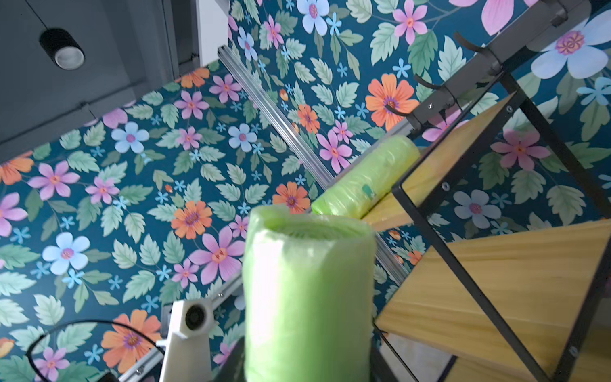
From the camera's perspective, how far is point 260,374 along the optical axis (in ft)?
0.224

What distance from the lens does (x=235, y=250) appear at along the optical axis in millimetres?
720

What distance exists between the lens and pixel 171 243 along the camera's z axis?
0.667 m

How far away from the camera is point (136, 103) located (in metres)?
0.742

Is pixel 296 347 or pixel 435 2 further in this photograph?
pixel 435 2

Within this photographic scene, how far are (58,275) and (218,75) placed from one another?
0.643 metres

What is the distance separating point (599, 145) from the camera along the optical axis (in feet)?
1.255

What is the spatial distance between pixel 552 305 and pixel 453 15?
0.378 meters

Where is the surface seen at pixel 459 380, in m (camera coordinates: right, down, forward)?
(0.270, 0.312, 0.480)

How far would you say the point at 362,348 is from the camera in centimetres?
7.0

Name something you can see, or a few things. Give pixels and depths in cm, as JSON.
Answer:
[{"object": "roll", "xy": [306, 316], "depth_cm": 6.4}]

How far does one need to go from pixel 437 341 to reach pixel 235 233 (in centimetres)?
53.4

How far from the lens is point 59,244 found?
0.583m

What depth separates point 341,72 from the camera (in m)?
0.602

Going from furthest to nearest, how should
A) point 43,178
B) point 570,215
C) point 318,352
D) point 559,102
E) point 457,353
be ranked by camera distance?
point 43,178, point 570,215, point 559,102, point 457,353, point 318,352

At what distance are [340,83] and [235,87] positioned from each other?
15.55 inches

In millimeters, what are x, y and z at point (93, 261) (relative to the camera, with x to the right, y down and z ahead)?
(-482, 149, 596)

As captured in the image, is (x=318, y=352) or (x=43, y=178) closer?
(x=318, y=352)
